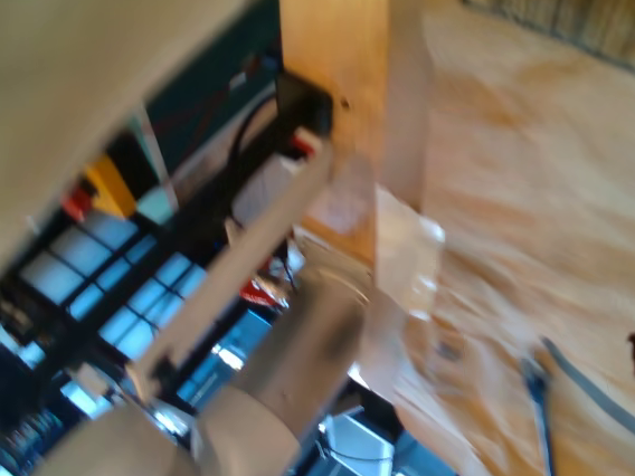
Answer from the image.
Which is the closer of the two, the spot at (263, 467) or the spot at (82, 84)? spot at (82, 84)
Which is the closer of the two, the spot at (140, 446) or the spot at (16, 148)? spot at (16, 148)
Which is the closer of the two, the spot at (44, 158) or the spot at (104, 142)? spot at (44, 158)
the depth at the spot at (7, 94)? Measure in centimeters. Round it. 16
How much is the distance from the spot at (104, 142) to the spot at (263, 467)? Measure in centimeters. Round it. 53
